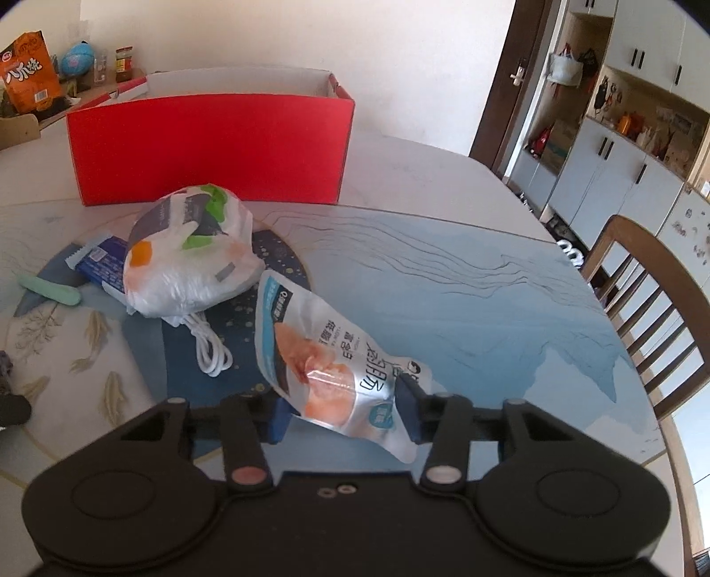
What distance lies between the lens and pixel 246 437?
71mm

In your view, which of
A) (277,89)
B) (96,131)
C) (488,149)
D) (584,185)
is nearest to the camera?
(96,131)

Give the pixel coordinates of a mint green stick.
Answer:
[51, 289]

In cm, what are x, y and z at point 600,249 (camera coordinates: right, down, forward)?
(59.2, -12.8, 60.4)

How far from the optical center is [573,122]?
5.922 ft

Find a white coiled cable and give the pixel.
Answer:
[211, 351]

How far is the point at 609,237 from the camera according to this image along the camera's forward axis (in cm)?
57.4

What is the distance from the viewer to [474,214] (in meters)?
0.361

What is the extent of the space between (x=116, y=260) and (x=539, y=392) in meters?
0.310

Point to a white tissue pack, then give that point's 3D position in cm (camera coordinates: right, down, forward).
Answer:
[187,258], at (-8.5, -2.4, 16.0)

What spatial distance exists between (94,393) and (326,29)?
3.798ft

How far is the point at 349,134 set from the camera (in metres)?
0.259

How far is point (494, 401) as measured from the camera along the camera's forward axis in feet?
0.608

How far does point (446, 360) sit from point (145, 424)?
17.5cm

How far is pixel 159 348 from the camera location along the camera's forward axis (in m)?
0.170

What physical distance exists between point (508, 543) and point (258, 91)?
495mm

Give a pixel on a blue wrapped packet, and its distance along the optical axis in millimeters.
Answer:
(100, 262), 189 millimeters

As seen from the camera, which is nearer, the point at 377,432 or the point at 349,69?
the point at 377,432

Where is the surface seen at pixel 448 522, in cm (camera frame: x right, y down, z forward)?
(1.7, 3.6, 4.4)

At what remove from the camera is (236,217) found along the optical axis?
225 millimetres

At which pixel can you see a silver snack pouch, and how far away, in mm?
(320, 360), 123 mm

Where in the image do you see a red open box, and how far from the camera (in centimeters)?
(213, 147), 24.5 centimeters

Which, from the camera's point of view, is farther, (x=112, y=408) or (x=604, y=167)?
(x=604, y=167)
